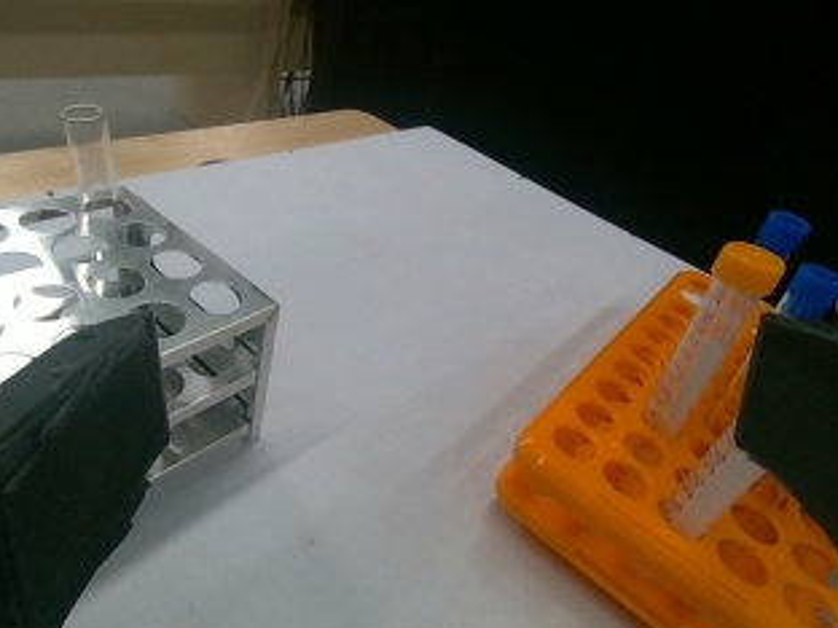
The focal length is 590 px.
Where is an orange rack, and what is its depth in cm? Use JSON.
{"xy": [748, 583], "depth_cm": 19.3}
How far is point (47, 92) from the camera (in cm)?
212.9
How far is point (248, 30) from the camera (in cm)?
171.0
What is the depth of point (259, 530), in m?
0.223
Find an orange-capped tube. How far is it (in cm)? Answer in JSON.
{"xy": [748, 269], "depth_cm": 19.9}
